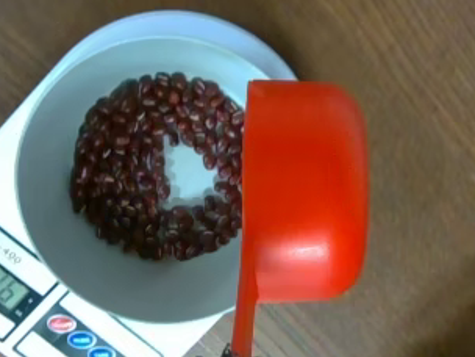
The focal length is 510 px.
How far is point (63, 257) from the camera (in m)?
0.21
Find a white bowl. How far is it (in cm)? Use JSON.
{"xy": [169, 290], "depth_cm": 23.6}
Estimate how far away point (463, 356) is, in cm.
34.5
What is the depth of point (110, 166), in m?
0.24
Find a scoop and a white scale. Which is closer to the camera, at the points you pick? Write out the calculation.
Scoop: at (305, 169), depth ≈ 11.3 cm
White scale: at (100, 354), depth ≈ 28.8 cm
Depths: 11.3 < 28.8
Closer to the camera: scoop
